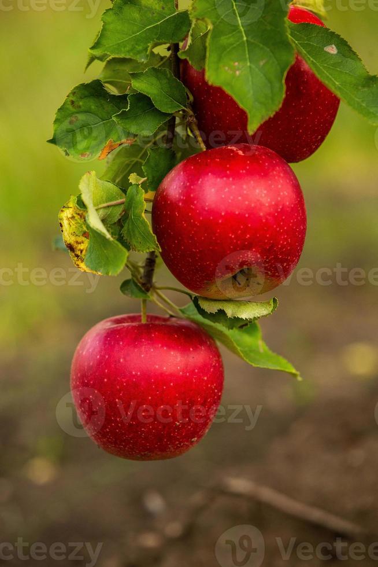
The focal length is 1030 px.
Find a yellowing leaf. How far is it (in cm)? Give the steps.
Position in the image: (75, 232)
Edges: (70, 198), (82, 271)
Size in the image = √((82 - 70)² + (271 - 198)²) = 74 px
Real size ≈ 3.3 cm
Distance from the camera = focal length × real size / size in the image = 1030 × 3.3 / 74 = 45.9 cm
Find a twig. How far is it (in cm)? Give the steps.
Position in the image: (291, 507)
Edges: (222, 481), (366, 534)
Size in the image = √((366 - 222)² + (534 - 481)²) = 153 px
Real size ≈ 15.6 cm
Distance from the camera = focal length × real size / size in the image = 1030 × 15.6 / 153 = 105.0 cm
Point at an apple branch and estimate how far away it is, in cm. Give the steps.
Position in the image: (169, 143)
Edges: (143, 315), (175, 0)
Size in the image = √((175 - 143)² + (315 - 0)²) = 317 px
Real size ≈ 16.1 cm
Distance from the camera = focal length × real size / size in the image = 1030 × 16.1 / 317 = 52.3 cm
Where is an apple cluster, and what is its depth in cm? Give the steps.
Position in the image: (206, 256)
Edges: (116, 454), (321, 20)
Size in the image = √((321 - 116)² + (454 - 20)²) = 480 px
Real size ≈ 22.6 cm
Distance from the camera = focal length × real size / size in the image = 1030 × 22.6 / 480 = 48.5 cm
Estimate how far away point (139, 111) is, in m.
0.468
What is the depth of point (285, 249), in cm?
46.8
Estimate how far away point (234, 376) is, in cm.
145.2
